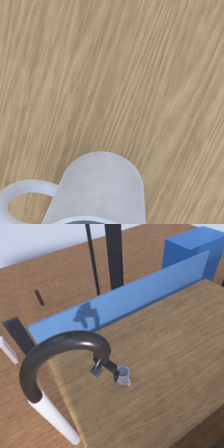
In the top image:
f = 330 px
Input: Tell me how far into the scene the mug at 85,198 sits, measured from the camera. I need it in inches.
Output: 7.9 in
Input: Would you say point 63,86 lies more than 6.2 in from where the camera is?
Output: yes
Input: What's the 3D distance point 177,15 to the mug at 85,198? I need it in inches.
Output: 5.6 in
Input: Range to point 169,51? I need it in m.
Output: 0.244 m
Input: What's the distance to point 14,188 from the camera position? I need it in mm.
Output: 239 mm
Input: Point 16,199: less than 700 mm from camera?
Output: yes
